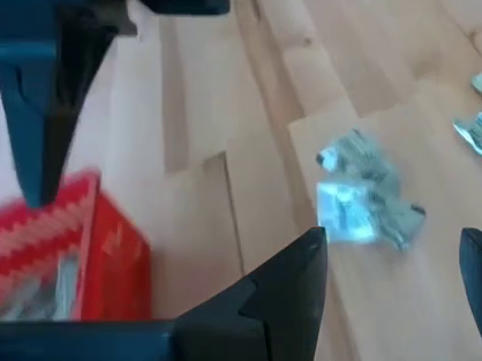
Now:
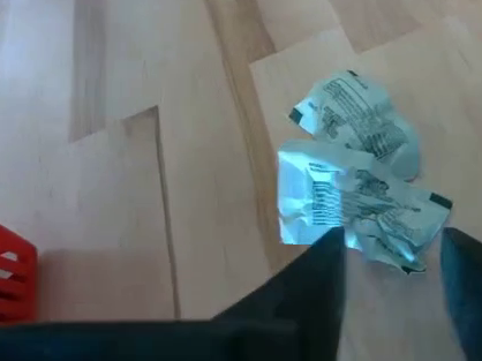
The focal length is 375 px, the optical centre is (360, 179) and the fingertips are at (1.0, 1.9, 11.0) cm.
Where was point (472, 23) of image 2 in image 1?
[433, 97]
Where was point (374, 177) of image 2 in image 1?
[376, 195]
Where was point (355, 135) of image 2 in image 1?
[358, 170]
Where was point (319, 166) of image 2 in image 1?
[343, 191]
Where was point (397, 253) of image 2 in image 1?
[393, 236]
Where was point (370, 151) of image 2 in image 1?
[371, 180]
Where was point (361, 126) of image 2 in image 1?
[361, 164]
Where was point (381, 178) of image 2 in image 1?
[380, 195]
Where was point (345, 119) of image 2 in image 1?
[351, 160]
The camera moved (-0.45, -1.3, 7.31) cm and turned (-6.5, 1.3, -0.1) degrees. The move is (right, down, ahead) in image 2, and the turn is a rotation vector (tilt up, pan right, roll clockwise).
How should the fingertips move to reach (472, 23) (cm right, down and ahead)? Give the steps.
In image 1: (433, 97)
Lens distortion: small
Without the rotation = (433, 97) rotated by (6.5, -1.3, 0.1) degrees = (427, 52)
Disparity in x = 427 - 472 = -45 px
Pixels from centre = 427 - 360 = 67 px
Depth = (focal length * move right - pixels from centre * move ahead) / disparity = (375 * (-0.45) - 67 * 7.31) / (-45) = (-168.75 - 489.77) / (-45) = -658.52 / (-45) = 14.6 cm
Right of the camera = (x - centre x) * depth / focal length = (472 - 360) * 14.6 / 375 = 4.4 cm
Down from the camera = (y - centre y) * depth / focal length = (23 - 179) * 14.6 / 375 = -6.1 cm
From the fingertips = (right, down, depth) - fingertips = (4.4, -6.1, 14.6) - (1.0, 1.9, 11.0) = (3.4, -8.0, 3.6) cm
Would the fingertips close on that exact spot? no
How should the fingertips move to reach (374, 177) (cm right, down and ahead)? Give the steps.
In image 1: (376, 195)
Lens distortion: small
Without the rotation = (376, 195) rotated by (6.5, -1.3, 0.1) degrees = (368, 152)
Disparity in y = 152 - 177 = -25 px
Pixels from centre = 152 - 179 = -27 px
Depth = (focal length * move down - pixels from centre * move ahead) / disparity = (375 * (-1.3) - (-27) * 7.31) / (-25) = (-487.5 - (-197.37)) / (-25) = -290.13 / (-25) = 11.6 cm
Right of the camera = (x - centre x) * depth / focal length = (374 - 360) * 11.6 / 375 = 0.4 cm
Down from the camera = (y - centre y) * depth / focal length = (177 - 179) * 11.6 / 375 = -0.1 cm
From the fingertips = (right, down, depth) - fingertips = (0.4, -0.1, 11.6) - (1.0, 1.9, 11.0) = (-0.6, -2.0, 0.6) cm
Would the fingertips close on that exact spot? maybe
